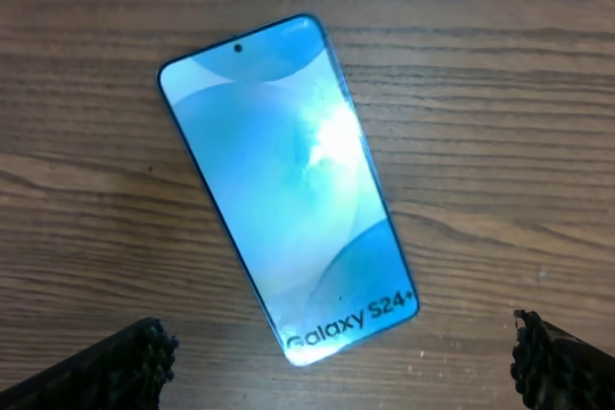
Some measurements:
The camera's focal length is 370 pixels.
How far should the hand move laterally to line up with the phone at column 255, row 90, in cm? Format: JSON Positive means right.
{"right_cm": -3.8}
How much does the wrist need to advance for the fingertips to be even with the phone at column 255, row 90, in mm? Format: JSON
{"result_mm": 95}
